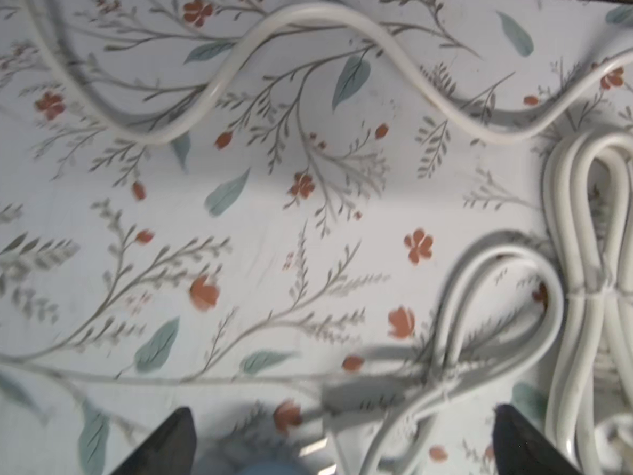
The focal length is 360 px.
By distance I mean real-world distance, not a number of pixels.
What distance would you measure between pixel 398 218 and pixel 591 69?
0.462 ft

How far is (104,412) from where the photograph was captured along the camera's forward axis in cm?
19.6

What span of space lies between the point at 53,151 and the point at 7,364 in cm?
10.5

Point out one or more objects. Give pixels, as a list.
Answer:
- tied white cord (601, 290)

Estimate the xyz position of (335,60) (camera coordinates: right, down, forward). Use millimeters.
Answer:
(11, -94, 200)

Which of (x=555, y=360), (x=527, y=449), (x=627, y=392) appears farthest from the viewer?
(x=555, y=360)

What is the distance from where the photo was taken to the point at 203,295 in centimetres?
19.7

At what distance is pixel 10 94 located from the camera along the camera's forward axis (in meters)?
0.206

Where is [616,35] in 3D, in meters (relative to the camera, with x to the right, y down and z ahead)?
(0.177, -0.111, 0.193)

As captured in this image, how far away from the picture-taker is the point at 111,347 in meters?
0.198

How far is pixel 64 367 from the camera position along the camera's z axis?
198 mm

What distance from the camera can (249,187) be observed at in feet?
0.651

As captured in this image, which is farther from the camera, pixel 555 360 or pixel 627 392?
pixel 555 360

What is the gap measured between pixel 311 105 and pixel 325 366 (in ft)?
0.435

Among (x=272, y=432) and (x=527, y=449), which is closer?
(x=527, y=449)

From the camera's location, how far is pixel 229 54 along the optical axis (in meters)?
0.194

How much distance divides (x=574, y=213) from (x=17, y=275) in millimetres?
296

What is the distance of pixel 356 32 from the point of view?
200 mm
